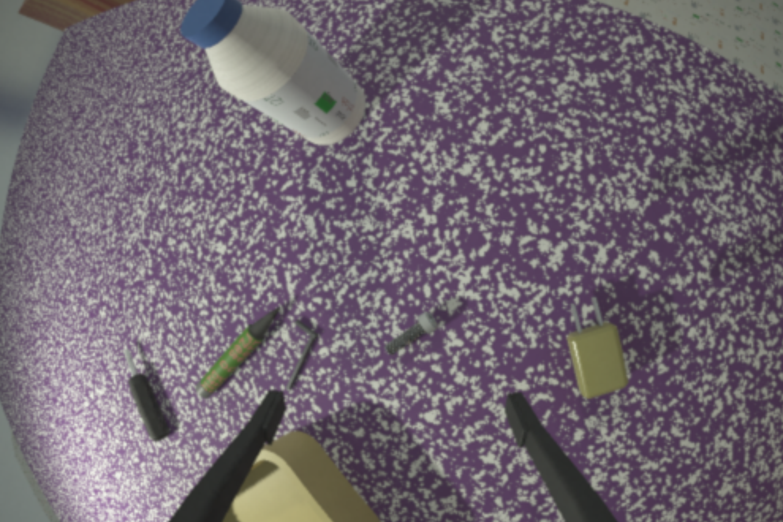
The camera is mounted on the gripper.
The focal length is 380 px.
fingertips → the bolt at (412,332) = 0.074 metres
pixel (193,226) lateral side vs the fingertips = left
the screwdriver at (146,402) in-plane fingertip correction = left: 0.249 metres, then down: 0.108 metres
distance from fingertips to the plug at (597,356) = 0.109 metres
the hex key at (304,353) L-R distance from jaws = left: 0.064 metres
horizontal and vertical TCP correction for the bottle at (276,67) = left: 0.059 metres, then up: 0.149 metres
